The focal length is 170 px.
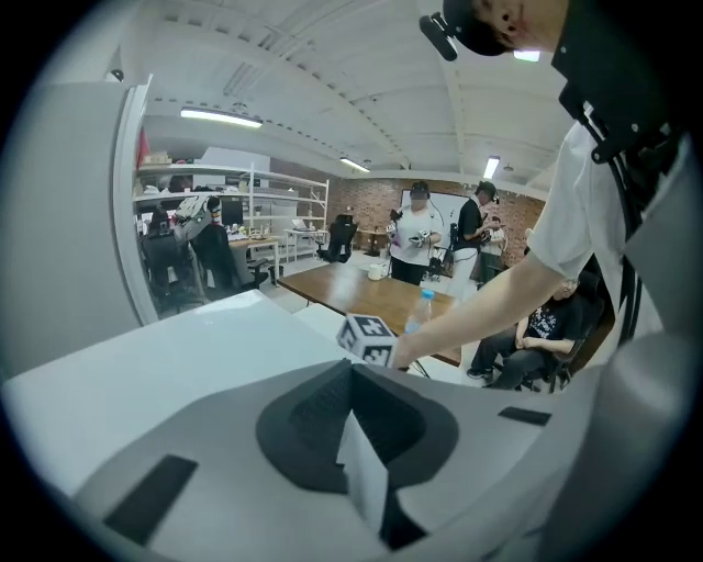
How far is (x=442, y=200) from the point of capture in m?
2.58

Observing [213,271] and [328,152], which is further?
[328,152]

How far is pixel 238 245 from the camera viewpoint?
3.967 feet

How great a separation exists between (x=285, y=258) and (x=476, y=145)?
490.0 cm

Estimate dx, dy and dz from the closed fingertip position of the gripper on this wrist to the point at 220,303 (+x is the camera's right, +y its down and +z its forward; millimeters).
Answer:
(-182, -17, 79)

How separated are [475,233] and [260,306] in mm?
2170

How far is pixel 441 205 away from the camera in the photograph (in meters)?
2.60

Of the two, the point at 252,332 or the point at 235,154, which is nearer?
the point at 252,332

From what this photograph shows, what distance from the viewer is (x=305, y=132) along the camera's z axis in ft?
9.82

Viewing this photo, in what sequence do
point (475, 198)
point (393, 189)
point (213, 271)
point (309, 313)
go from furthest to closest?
1. point (393, 189)
2. point (475, 198)
3. point (213, 271)
4. point (309, 313)

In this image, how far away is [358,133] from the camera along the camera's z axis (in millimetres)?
2961

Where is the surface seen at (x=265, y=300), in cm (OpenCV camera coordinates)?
(-11.6, 3.2, 21.3)

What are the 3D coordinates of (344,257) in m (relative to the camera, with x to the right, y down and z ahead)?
(-0.099, -0.353, 2.970)

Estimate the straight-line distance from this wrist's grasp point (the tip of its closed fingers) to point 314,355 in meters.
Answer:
0.05

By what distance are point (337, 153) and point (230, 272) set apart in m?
4.67

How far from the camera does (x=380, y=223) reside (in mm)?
5110

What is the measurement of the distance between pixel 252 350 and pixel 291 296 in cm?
226.3

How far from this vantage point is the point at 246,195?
2.57m

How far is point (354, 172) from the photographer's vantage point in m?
5.15

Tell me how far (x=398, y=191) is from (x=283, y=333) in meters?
5.48

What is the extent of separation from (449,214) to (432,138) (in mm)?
1843

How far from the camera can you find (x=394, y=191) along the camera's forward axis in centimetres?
471.3

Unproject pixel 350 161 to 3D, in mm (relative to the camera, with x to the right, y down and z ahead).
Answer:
(29, -3025, 3843)

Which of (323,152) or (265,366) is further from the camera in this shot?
(323,152)

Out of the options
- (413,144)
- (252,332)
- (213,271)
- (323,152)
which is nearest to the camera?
(252,332)

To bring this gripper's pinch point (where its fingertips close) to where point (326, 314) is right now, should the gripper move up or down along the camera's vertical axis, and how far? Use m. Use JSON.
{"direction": "down", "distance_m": 0.089}

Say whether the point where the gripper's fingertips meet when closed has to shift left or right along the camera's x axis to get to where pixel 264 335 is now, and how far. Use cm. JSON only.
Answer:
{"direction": "left", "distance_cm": 9.5}
